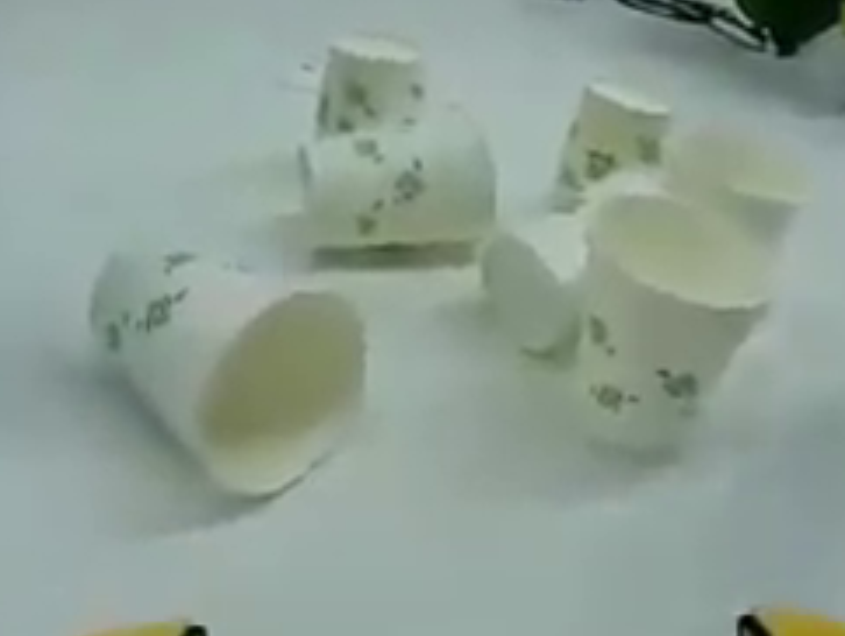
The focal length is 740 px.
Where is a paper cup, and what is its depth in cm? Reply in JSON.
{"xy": [235, 358], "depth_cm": 21.4}
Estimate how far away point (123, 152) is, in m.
0.42
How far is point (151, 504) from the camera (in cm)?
22.5
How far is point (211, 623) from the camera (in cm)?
19.5
